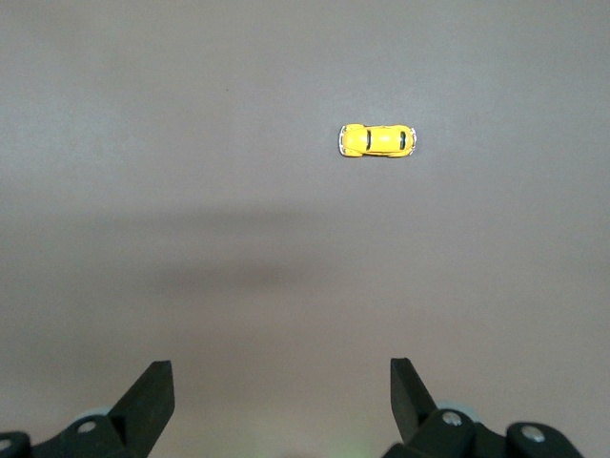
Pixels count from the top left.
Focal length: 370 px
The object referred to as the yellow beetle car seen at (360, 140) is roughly 4 inches long.
